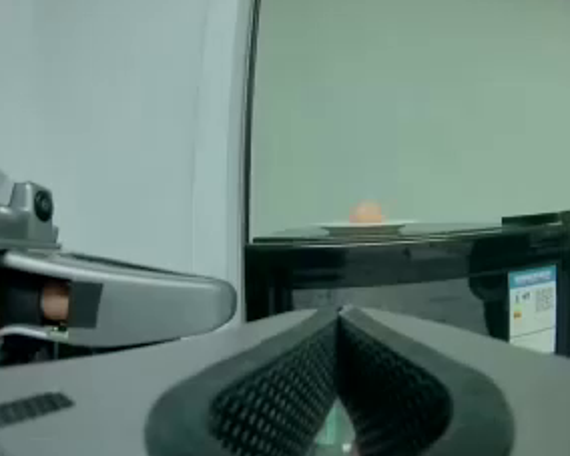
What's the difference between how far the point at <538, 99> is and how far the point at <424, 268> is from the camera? 718 mm.
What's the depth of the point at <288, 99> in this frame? 1050 mm.
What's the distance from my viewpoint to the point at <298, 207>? 1080 mm.
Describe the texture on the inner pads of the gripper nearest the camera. A grid of small raised bumps
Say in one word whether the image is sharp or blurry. Blurry
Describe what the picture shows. A robot gripper with dark textured pads is in the foreground, with another robot arm at the left and a glossy black appliance-like object behind, topped by a plate holding a round orange item.
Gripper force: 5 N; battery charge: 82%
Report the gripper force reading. 5 N
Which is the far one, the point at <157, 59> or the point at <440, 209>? The point at <440, 209>.
